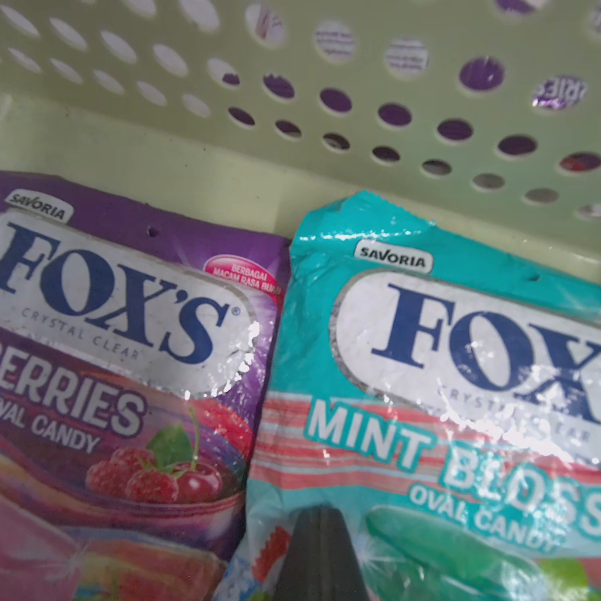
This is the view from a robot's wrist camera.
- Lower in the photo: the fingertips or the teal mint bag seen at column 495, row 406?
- The fingertips.
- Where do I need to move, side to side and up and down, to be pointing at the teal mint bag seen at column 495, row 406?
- Right by 5.3 cm, up by 2.7 cm.
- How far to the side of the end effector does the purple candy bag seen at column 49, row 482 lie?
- Left by 8.0 cm.
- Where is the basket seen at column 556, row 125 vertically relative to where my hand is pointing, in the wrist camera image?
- Up by 9.0 cm.
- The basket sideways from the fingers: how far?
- Right by 5.9 cm.
